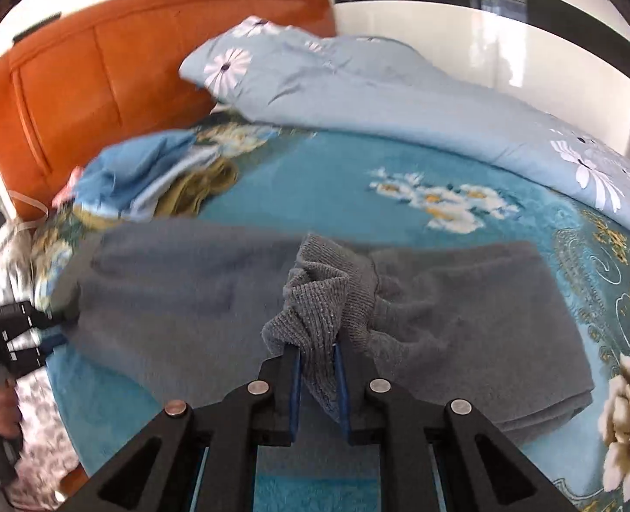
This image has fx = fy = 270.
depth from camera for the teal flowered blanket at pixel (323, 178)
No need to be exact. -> about 38 centimeters
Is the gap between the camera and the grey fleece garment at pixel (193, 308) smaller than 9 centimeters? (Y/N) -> N
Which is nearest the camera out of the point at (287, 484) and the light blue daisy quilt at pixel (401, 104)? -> the point at (287, 484)
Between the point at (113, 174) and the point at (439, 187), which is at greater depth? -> the point at (439, 187)
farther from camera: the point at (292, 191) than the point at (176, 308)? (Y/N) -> Y
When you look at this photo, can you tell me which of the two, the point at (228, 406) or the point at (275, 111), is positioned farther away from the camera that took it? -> the point at (275, 111)
